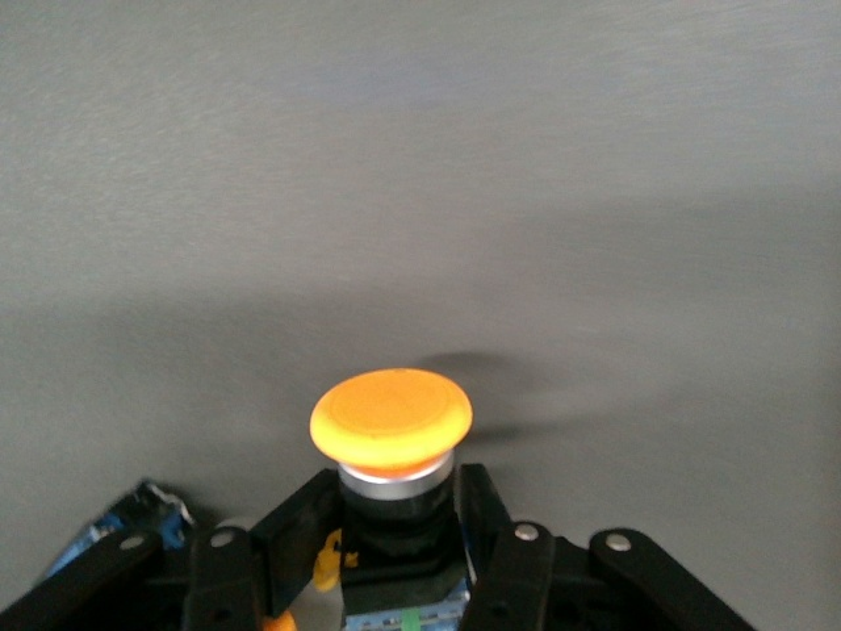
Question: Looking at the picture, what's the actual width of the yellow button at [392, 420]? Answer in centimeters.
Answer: approximately 4.1 centimeters

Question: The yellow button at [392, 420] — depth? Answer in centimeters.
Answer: approximately 12.9 centimeters

